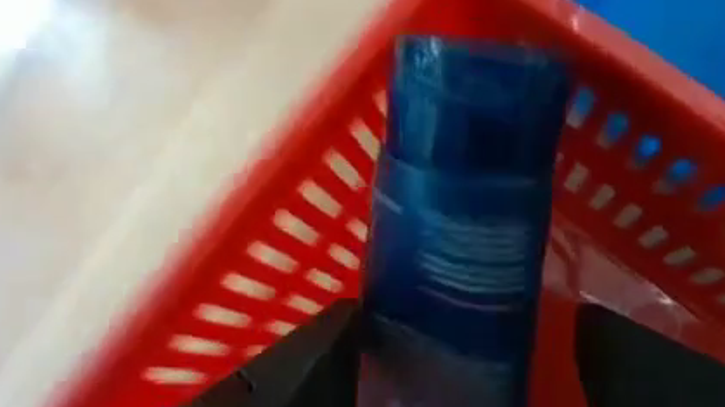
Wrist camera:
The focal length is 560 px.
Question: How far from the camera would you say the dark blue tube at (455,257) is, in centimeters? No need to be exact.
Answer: 9 cm

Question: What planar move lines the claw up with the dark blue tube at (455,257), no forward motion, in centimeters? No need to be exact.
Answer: left by 0 cm, up by 2 cm

